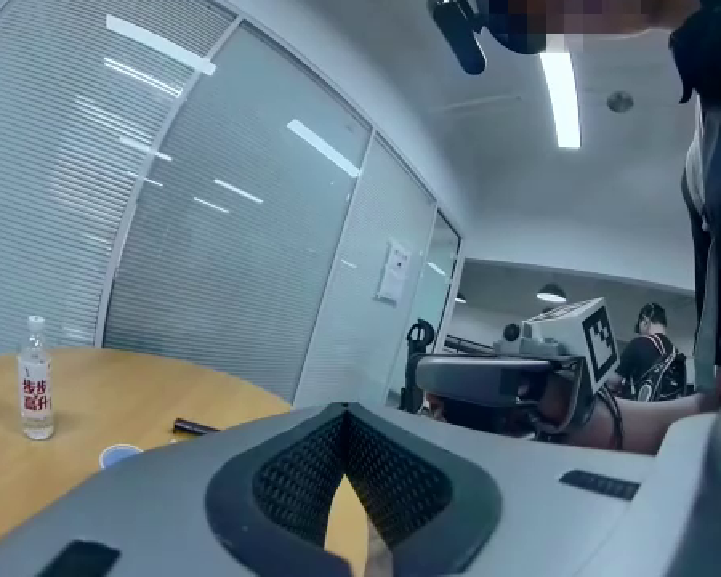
Is the surface at (255, 239) at less than 0.88 m from the camera? Yes or no? no
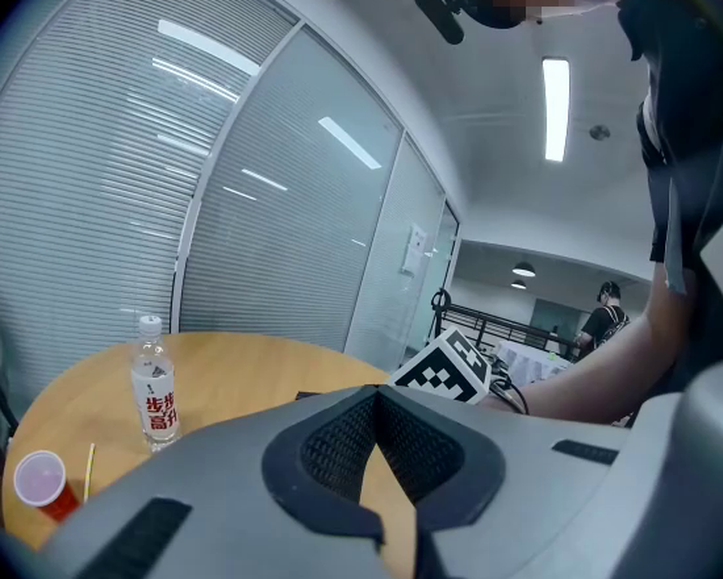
Is the surface at (468, 274) at less than 10 m from the camera? Yes or no? yes
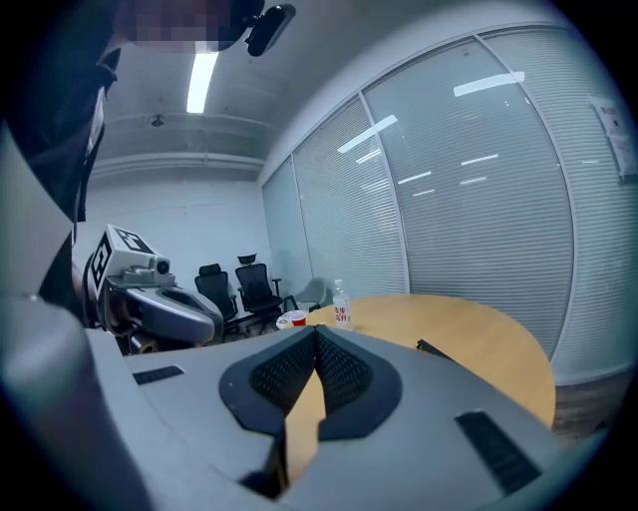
Is the surface at (259, 214) at less than 5 m from the camera? Yes or no? yes
